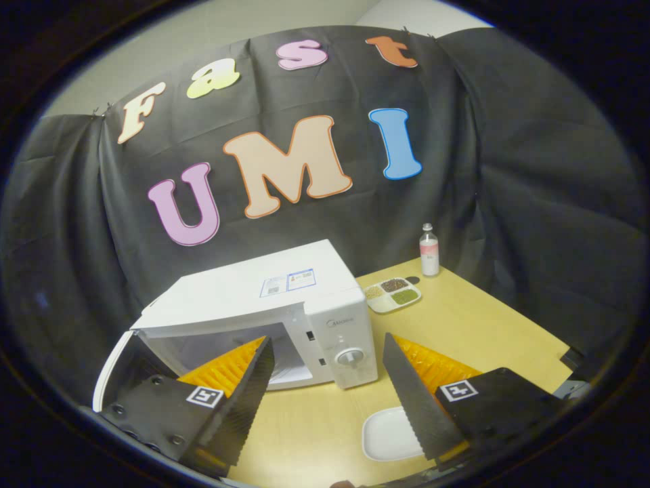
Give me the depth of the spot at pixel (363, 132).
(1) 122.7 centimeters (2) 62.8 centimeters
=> (2) 62.8 centimeters
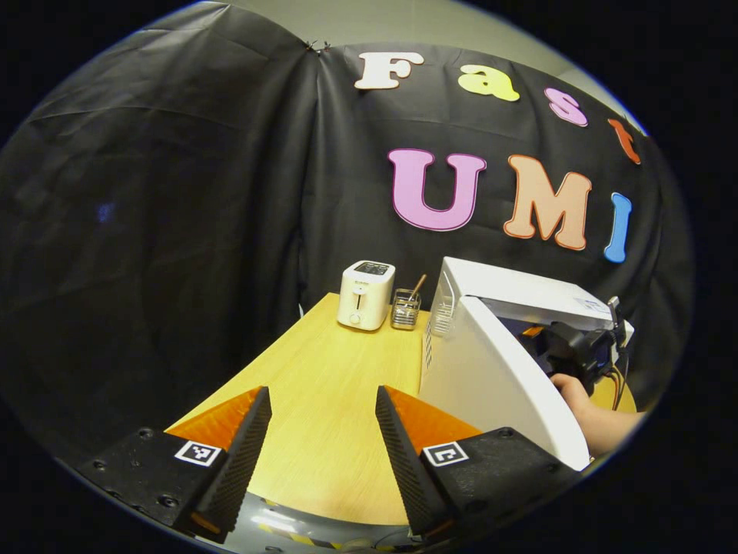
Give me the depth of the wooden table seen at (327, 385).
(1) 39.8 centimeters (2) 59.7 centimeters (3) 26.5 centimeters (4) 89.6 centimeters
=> (1) 39.8 centimeters
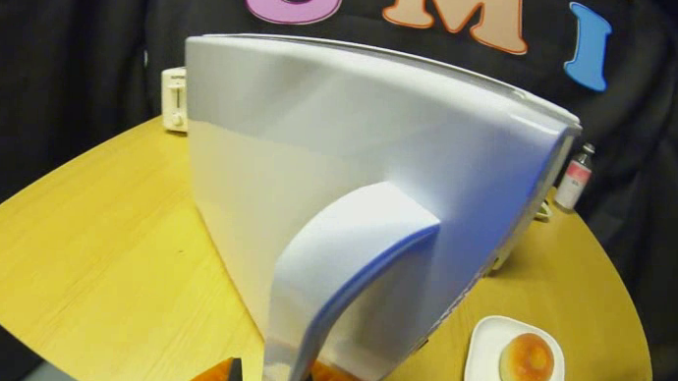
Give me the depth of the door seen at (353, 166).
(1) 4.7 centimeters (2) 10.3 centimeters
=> (2) 10.3 centimeters
